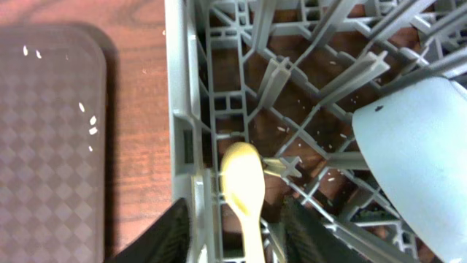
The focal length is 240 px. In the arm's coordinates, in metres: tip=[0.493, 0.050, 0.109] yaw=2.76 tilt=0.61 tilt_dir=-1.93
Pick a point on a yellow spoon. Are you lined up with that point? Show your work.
Yellow spoon: pixel (244, 182)
Going straight down, the gripper lands at: (233, 198)
Gap right in the image ≈ 0.008 m
Gap up in the image ≈ 0.011 m
Image right, in the arm's axes = (cos(yaw), sin(yaw)) = (cos(2.76), sin(2.76)) = (-0.928, 0.372)
Image up, in the arm's axes = (-sin(yaw), cos(yaw)) = (-0.372, -0.928)
Move = gap right × image right + gap up × image up = 0.008 × (-0.928, 0.372) + 0.011 × (-0.372, -0.928) = (-0.012, -0.007) m
New position = tip + move = (0.493, 0.050) + (-0.012, -0.007) = (0.481, 0.043) m
Distance to move = √((-0.012)² + (-0.007)²) = 0.014 m
Lined up (within 0.02 m)? 0.014 < 0.02, so yes
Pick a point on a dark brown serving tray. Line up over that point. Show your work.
Dark brown serving tray: pixel (44, 131)
Going straight down, the gripper lands at: (233, 198)
Gap right in the image ≈ -0.176 m
Gap up in the image ≈ 0.053 m
Image right, in the arm's axes = (cos(yaw), sin(yaw)) = (cos(2.76), sin(2.76)) = (-0.928, 0.372)
Image up, in the arm's axes = (-sin(yaw), cos(yaw)) = (-0.372, -0.928)
Move = gap right × image right + gap up × image up = -0.176 × (-0.928, 0.372) + 0.053 × (-0.372, -0.928) = (0.144, -0.115) m
New position = tip + move = (0.493, 0.050) + (0.144, -0.115) = (0.637, -0.065) m
Distance to move = √(0.144² + (-0.115)²) = 0.184 m
Lined up already (within 0.02 m)? 0.184 ≥ 0.02, so no
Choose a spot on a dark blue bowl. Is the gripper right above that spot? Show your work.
Dark blue bowl: pixel (422, 153)
Going straight down, the gripper lands at: (233, 198)
Gap right in the image ≈ 0.091 m
Gap up in the image ≈ 0.027 m
Image right, in the arm's axes = (cos(yaw), sin(yaw)) = (cos(2.76), sin(2.76)) = (-0.928, 0.372)
Image up, in the arm's axes = (-sin(yaw), cos(yaw)) = (-0.372, -0.928)
Move = gap right × image right + gap up × image up = 0.091 × (-0.928, 0.372) + 0.027 × (-0.372, -0.928) = (-0.094, 0.009) m
New position = tip + move = (0.493, 0.050) + (-0.094, 0.009) = (0.399, 0.059) m
Distance to move = √((-0.094)² + 0.009²) = 0.094 m
Lined up (within 0.02 m)? 0.094 ≥ 0.02, so no
